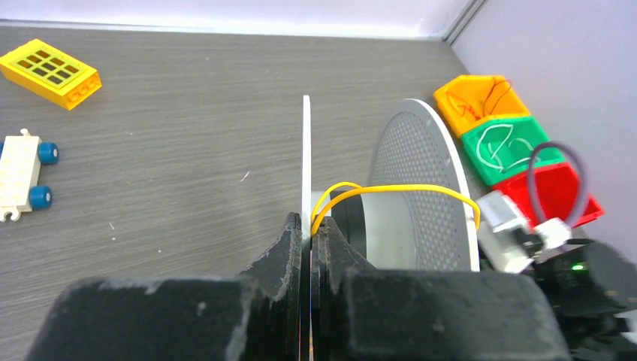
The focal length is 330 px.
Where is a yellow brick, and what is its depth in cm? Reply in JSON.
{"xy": [43, 69], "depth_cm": 44.3}
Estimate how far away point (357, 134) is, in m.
0.618
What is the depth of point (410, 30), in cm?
86.6
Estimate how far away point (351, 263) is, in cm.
8.7
